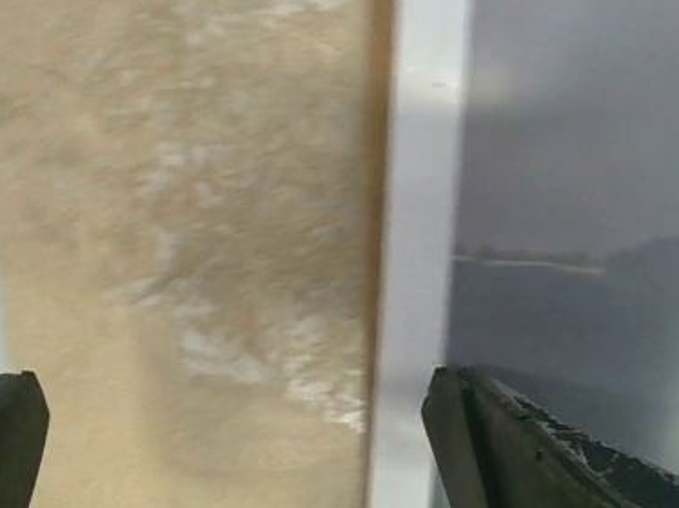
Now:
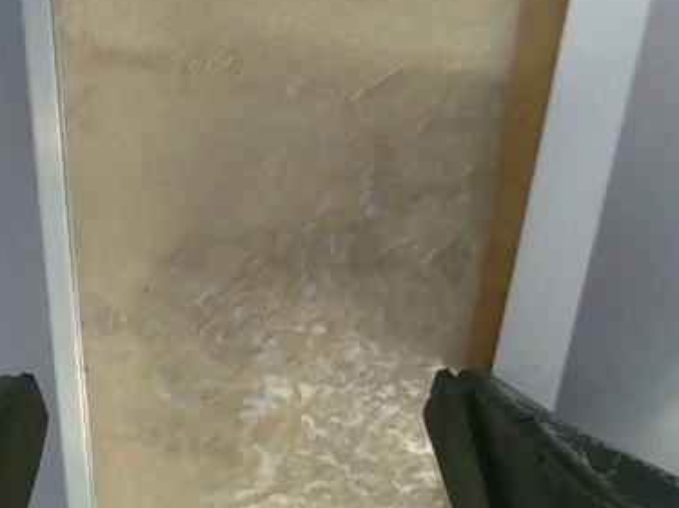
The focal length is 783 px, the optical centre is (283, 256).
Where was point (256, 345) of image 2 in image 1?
[147, 110]
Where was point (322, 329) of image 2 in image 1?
[210, 81]
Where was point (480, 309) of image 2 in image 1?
[364, 31]
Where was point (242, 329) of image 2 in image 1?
[132, 94]
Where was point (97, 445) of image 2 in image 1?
[0, 252]
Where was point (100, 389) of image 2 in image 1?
[0, 187]
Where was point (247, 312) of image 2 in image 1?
[136, 75]
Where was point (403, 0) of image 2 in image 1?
out of view
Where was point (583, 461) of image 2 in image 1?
on the gripper
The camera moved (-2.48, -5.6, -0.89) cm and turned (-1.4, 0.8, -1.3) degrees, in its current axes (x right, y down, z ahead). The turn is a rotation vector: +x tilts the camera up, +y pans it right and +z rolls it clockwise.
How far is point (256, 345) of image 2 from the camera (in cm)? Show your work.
Same point in image 1: (147, 110)
Lens distortion: small
Corrected for the turn = (147, 110) rotated by (1.4, -0.8, 1.3) degrees = (139, 87)
Shift in y = 87 − 345 = -258 px
Pixels from centre = 87 − 256 = -169 px
Depth = (focal length × move down − pixels from centre × move ahead) / shift = (783 × (-5.6) − (-169) × (-0.89)) / (-258) = (-4384.8 − 150.41) / (-258) = -4535.21 / (-258) = 17.6 cm
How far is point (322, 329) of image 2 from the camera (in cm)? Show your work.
Same point in image 1: (210, 81)
Lens distortion: small
Corrected for the turn = (210, 81) rotated by (1.4, -0.8, 1.3) degrees = (203, 59)
Shift in y = 59 − 329 = -270 px
Pixels from centre = 59 − 256 = -197 px
Depth = (focal length × move down − pixels from centre × move ahead) / shift = (783 × (-5.6) − (-197) × (-0.89)) / (-270) = (-4384.8 − 175.33) / (-270) = -4560.13 / (-270) = 16.9 cm
